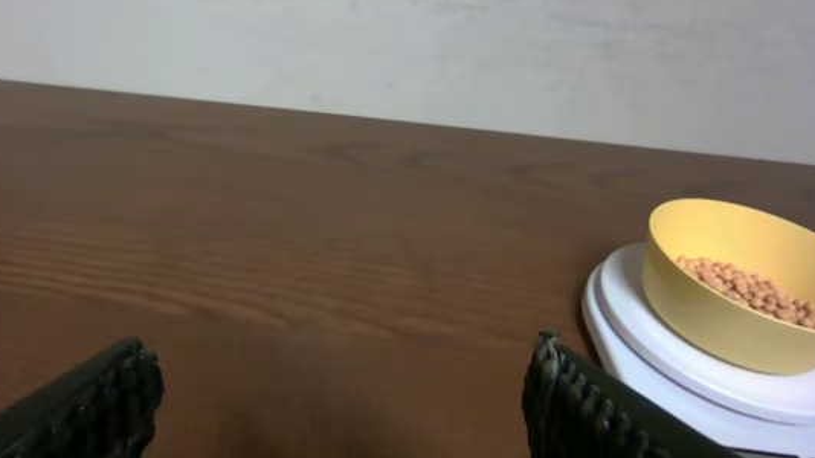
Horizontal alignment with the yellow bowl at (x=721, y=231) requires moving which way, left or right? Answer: Right
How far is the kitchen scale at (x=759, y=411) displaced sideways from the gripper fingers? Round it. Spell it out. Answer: Twenty-two centimetres to the right
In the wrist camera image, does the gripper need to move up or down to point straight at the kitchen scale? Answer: Down
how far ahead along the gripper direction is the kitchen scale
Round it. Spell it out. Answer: Eleven centimetres
